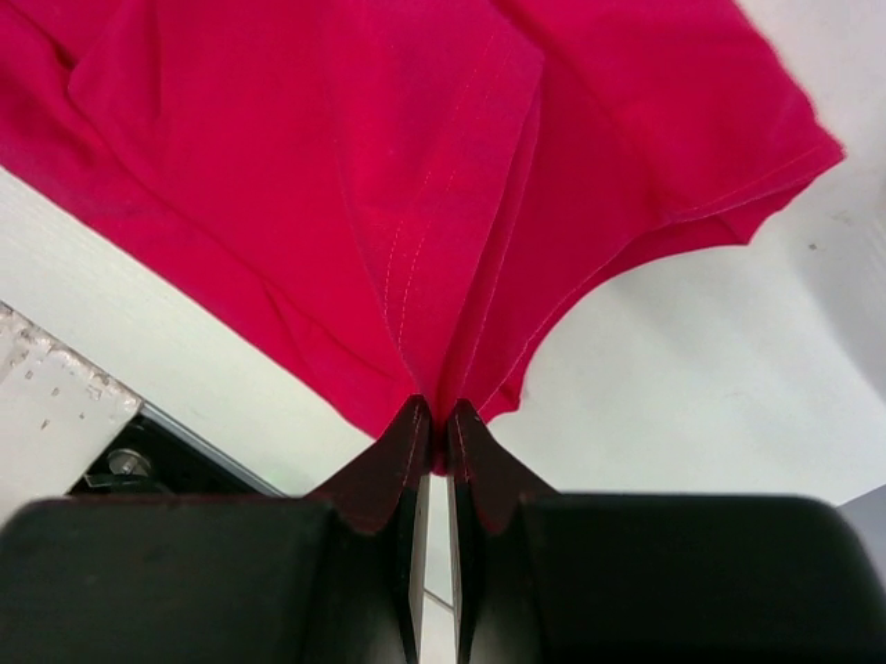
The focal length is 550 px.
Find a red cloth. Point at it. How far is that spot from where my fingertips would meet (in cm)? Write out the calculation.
Where the fingertips would meet: at (438, 406), depth ≈ 14.9 cm
Red cloth: at (254, 190), depth ≈ 25.9 cm
Ahead = object depth − fingertip depth = 25.9 − 14.9 = 11.0 cm
Right of the fingertips ≈ -8.8 cm
Down from the fingertips ≈ -8.7 cm
Total distance = √(ahead² + right² + down²) = √(11.0² + (-8.8)² + (-8.7)²) = 16.6 cm
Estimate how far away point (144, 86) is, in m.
0.238
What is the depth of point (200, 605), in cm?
3.0
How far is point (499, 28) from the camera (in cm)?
21.3
